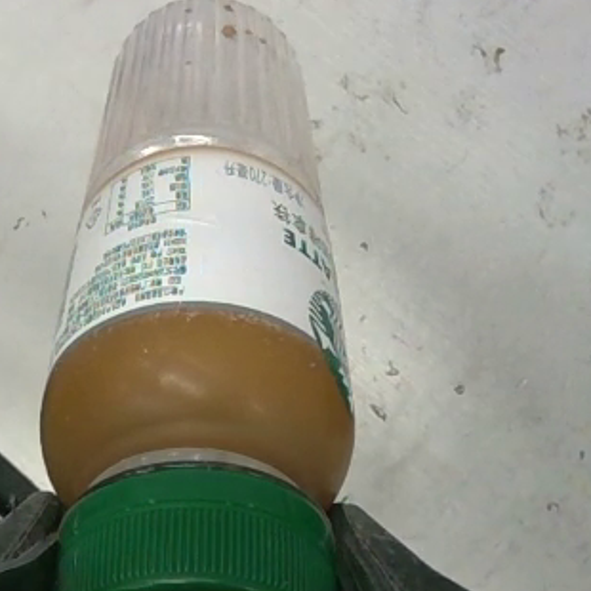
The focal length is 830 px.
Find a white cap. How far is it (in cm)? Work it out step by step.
Location: (206, 90)
Endpoints: (110, 96), (304, 101)
Size in pixels = sqrt((304 - 110)^2 + (101 - 96)^2) = 194 px
True size: about 4.3 cm
Depth = focal length * true size / size in pixels = 830 * 4.3 / 194 = 18.4 cm
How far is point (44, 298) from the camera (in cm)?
48.3
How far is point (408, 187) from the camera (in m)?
0.460
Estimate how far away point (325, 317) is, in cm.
13.4
